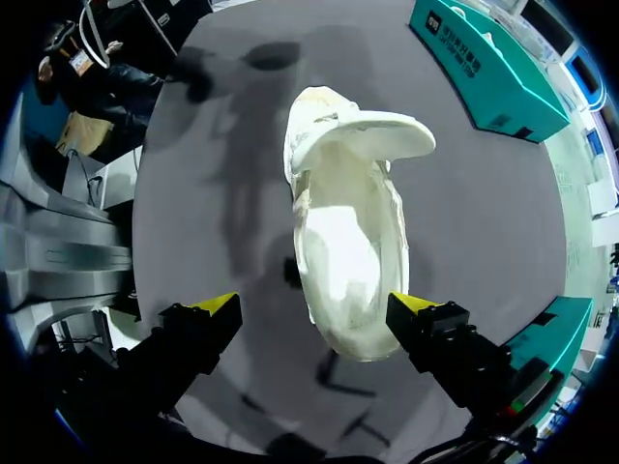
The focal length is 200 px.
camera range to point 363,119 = 0.08 meters.
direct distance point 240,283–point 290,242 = 0.08 meters.
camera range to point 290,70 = 0.28 meters.
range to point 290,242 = 0.24 meters.
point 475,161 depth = 0.24 meters.
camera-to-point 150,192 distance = 0.26 meters.
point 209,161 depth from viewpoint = 0.26 meters.
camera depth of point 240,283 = 0.23 meters.
